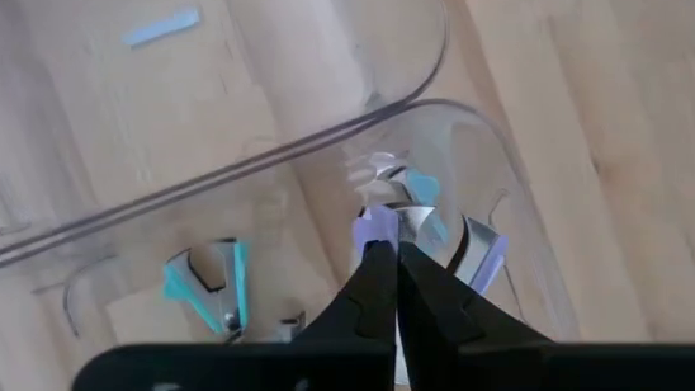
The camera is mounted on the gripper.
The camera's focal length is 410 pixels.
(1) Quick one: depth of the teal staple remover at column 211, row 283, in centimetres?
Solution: ~25.0 centimetres.
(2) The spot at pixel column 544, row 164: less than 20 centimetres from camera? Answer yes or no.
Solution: No.
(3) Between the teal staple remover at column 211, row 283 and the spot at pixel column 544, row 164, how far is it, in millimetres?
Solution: ~224 millimetres.
